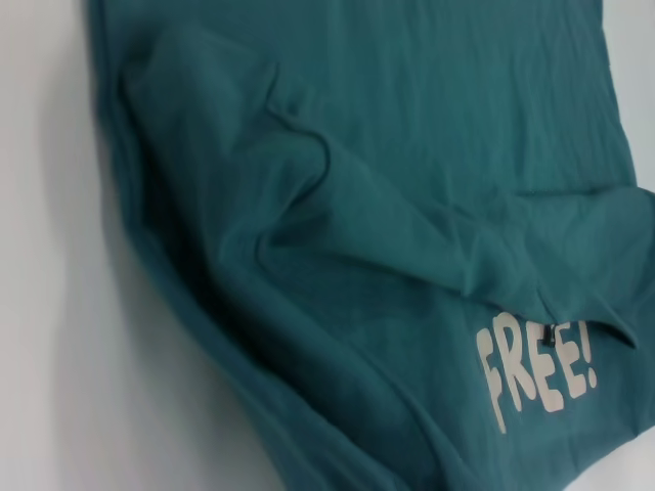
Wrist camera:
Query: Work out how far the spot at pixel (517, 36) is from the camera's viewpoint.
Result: about 44.2 cm
